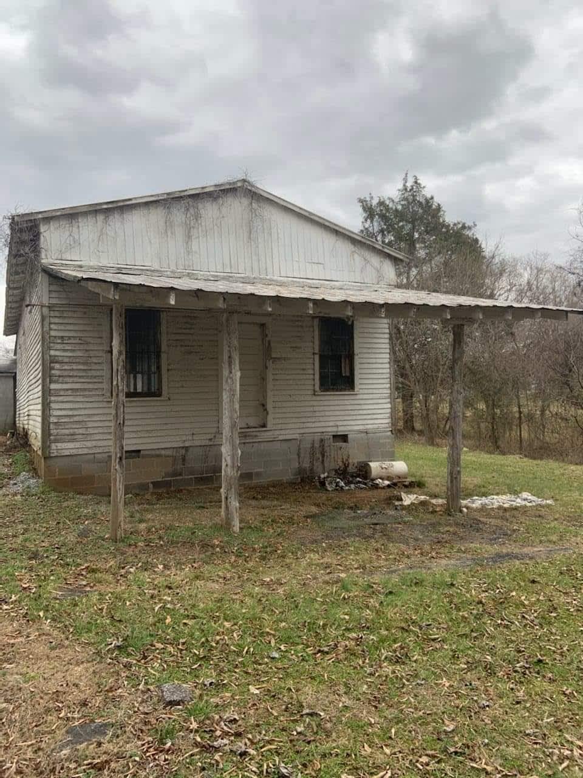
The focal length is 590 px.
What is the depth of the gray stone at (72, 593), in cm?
460.9
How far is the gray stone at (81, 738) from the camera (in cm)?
275.8
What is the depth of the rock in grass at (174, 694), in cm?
311.9
